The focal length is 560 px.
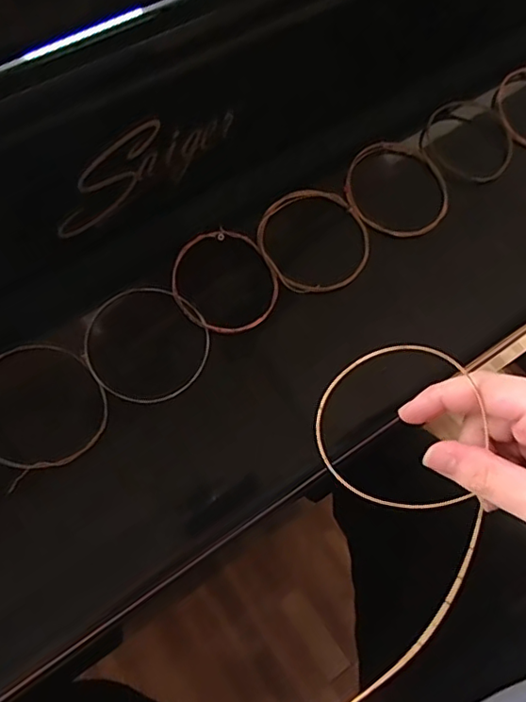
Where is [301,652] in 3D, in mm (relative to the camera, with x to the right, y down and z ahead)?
(64, 503, 936)

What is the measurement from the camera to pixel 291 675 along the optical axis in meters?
0.924

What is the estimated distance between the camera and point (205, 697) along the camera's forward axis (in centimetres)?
93.6

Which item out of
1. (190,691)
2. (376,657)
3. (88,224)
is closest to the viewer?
(88,224)

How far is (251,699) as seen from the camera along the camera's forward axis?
3.036ft

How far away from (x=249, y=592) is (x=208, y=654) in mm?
122

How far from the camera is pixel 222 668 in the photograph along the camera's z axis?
0.941 meters

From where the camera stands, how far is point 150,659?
954 mm

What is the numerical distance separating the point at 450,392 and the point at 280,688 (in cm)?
84.7

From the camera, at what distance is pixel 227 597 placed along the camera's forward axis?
0.961m

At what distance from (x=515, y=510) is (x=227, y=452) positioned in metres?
0.407

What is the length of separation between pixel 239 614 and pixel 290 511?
19.0 centimetres

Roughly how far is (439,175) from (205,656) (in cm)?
87.6

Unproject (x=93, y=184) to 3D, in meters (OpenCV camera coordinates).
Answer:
(-0.093, -0.092, 0.309)

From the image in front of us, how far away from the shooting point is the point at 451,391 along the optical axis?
0.264 m

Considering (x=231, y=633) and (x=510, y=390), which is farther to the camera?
(x=231, y=633)

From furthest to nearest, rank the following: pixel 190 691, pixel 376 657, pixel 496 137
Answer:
pixel 190 691, pixel 376 657, pixel 496 137

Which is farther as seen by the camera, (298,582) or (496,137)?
(298,582)

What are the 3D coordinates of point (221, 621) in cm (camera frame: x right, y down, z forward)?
(-7.1, 46.0, 95.5)

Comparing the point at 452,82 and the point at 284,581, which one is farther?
the point at 284,581

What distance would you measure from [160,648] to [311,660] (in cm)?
25.6

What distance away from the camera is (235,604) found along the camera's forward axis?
957 mm

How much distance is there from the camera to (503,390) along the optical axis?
0.252 metres
